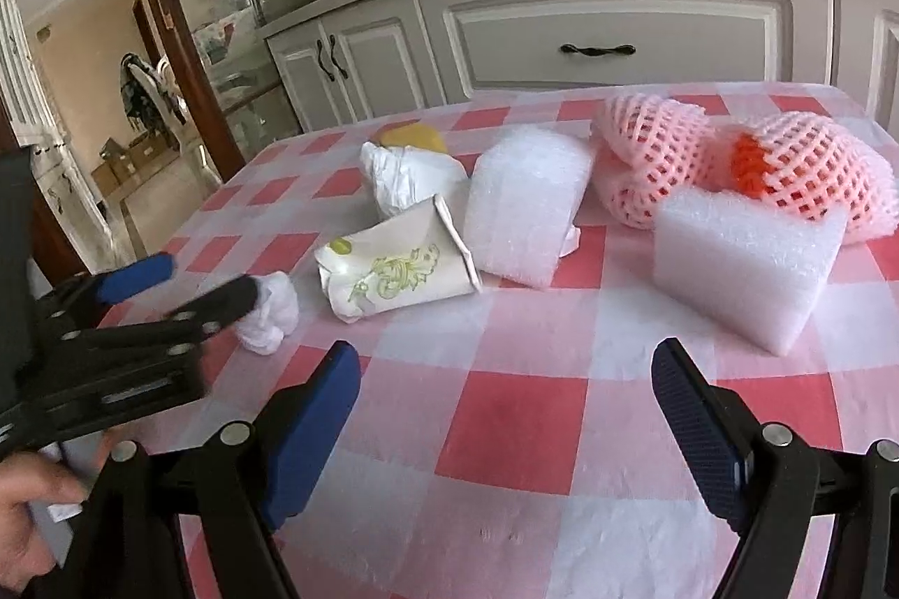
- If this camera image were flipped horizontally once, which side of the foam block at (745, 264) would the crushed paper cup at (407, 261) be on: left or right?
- Right
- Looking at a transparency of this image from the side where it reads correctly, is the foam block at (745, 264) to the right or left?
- Right
